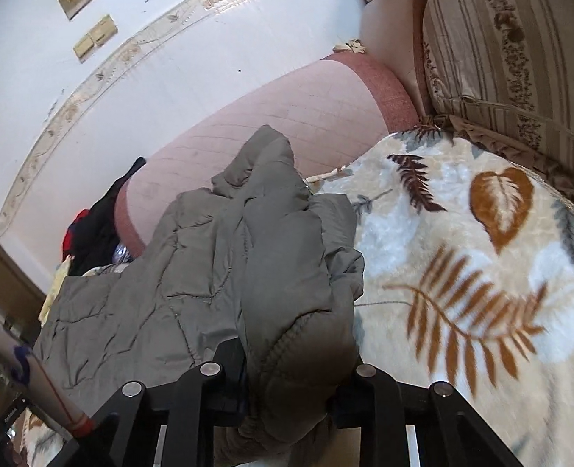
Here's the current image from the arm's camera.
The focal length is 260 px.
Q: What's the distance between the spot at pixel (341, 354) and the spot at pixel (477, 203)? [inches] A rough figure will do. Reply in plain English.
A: The spot at pixel (341, 354) and the spot at pixel (477, 203) are 11 in apart.
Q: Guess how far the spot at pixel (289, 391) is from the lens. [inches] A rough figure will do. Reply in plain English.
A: The spot at pixel (289, 391) has a depth from the camera of 3 in.
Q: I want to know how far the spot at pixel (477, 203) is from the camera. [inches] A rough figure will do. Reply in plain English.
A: The spot at pixel (477, 203) has a depth from the camera of 10 in.
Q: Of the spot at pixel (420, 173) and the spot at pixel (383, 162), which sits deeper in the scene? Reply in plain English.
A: Measured from the camera, the farther of the spot at pixel (420, 173) and the spot at pixel (383, 162) is the spot at pixel (383, 162).
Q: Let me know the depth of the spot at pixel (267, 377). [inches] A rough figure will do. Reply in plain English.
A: Looking through the camera, the spot at pixel (267, 377) is about 3 in away.
